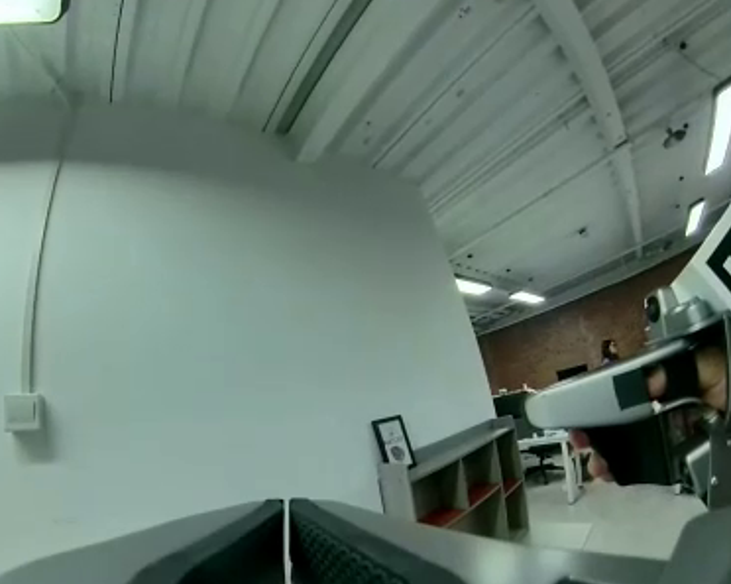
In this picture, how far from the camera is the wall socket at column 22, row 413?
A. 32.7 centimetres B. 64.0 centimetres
A.
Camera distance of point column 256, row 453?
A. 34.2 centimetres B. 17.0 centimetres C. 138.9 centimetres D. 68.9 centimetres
D.
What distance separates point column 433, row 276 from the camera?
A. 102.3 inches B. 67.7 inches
B.
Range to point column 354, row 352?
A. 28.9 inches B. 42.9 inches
B.
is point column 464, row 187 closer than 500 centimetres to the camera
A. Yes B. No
A.
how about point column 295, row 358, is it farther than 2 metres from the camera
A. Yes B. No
B.
